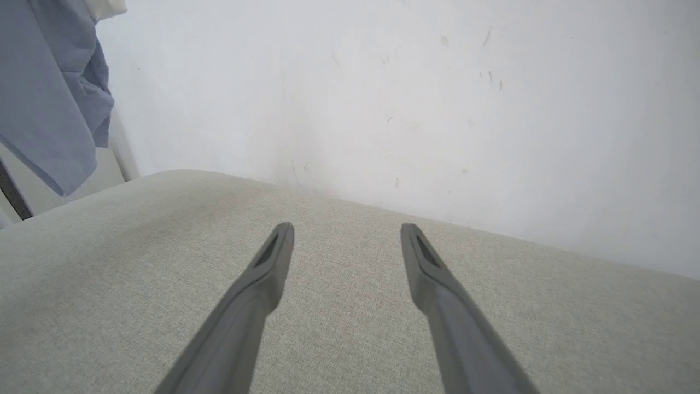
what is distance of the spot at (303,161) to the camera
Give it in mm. 641 millimetres
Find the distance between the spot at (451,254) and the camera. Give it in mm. 313 millimetres
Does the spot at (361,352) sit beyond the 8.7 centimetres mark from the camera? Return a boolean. true
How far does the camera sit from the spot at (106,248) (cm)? 31.0 centimetres
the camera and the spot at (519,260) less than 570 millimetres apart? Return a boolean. true
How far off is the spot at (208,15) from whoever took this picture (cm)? 57.9 centimetres
